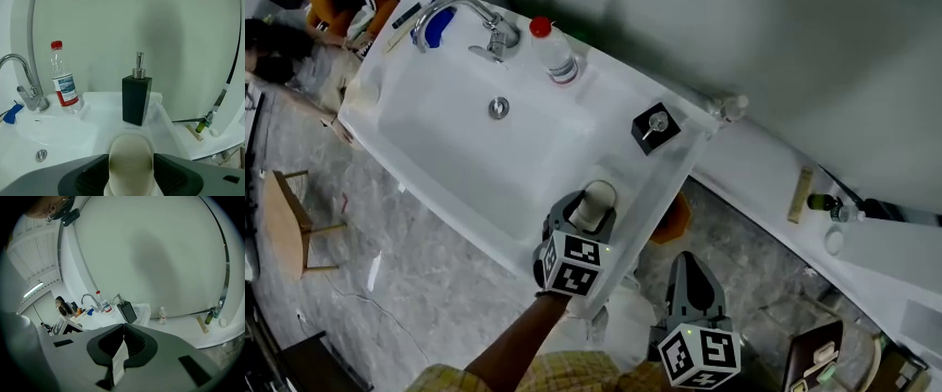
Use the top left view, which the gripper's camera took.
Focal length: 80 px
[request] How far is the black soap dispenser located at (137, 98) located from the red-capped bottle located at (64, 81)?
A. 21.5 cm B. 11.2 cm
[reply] A
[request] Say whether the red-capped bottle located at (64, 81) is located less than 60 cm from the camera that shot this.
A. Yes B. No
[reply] A
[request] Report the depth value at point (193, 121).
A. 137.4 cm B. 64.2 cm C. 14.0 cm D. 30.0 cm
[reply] B
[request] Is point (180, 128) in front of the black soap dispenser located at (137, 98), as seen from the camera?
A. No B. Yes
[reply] A
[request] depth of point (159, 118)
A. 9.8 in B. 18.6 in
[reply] A
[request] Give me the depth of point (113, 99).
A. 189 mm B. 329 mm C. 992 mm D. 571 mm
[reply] B
